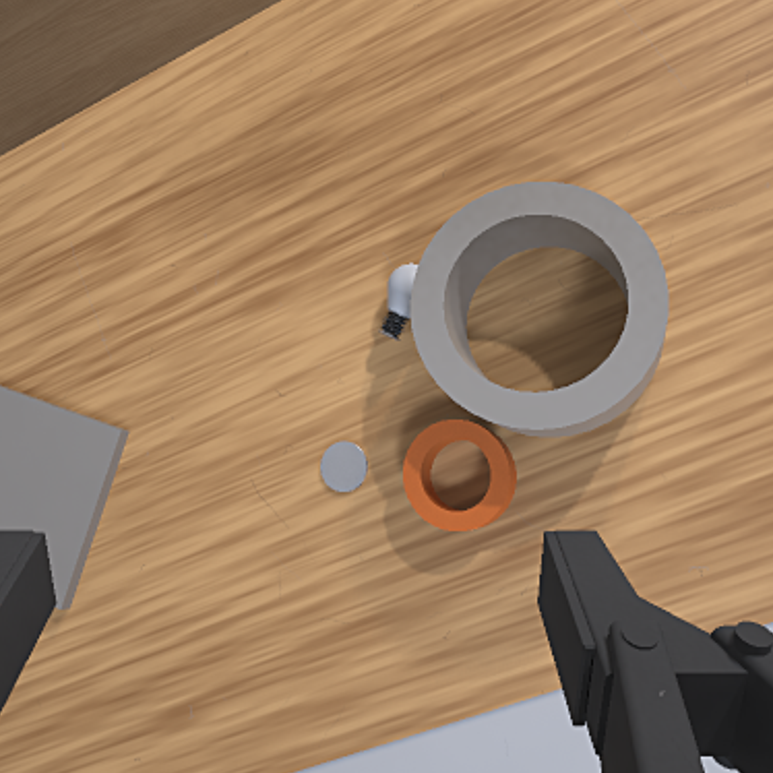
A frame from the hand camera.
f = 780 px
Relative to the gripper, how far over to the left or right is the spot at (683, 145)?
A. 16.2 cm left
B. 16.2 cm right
B

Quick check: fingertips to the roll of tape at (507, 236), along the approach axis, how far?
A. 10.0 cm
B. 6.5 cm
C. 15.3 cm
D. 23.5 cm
D

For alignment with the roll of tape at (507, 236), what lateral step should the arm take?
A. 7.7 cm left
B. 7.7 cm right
B

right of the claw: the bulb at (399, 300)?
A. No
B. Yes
B

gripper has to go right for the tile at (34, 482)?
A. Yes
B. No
B

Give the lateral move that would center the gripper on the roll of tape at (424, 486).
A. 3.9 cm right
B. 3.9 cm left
A

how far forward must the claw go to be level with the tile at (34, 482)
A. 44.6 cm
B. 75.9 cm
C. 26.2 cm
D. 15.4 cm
C

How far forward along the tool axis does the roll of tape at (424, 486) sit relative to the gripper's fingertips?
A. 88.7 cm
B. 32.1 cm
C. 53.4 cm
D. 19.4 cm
D

